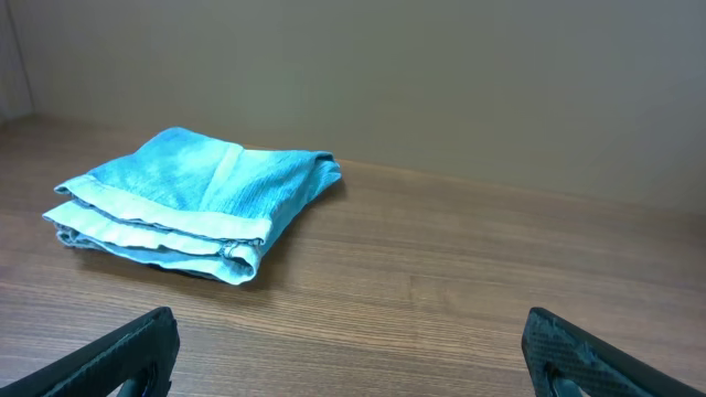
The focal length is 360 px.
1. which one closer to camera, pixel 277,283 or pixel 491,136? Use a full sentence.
Of pixel 491,136 and pixel 277,283, the one nearer the lens is pixel 277,283.
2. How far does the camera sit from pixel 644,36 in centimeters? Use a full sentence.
Pixel 644,36 is at a depth of 50.2 cm.
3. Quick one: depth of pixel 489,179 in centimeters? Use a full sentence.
The estimated depth of pixel 489,179 from the camera is 63.0 cm.
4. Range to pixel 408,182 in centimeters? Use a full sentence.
Pixel 408,182 appears at a camera distance of 58.0 cm.
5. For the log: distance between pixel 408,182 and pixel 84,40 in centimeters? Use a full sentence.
The distance separating pixel 408,182 and pixel 84,40 is roughly 54.8 cm.
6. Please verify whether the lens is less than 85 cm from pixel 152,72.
yes
